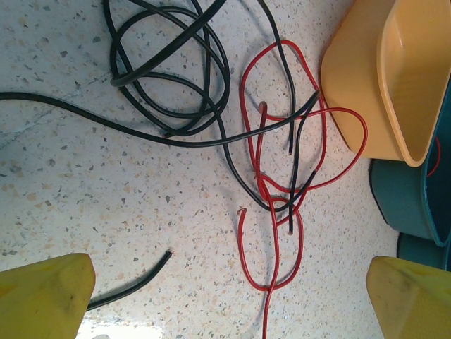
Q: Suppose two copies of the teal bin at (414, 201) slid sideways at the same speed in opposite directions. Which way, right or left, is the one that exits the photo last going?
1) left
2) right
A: 1) left
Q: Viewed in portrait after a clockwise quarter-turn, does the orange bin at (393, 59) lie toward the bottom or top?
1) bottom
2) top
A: 1) bottom
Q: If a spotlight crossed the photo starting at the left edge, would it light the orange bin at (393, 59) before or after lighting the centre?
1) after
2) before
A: 1) after
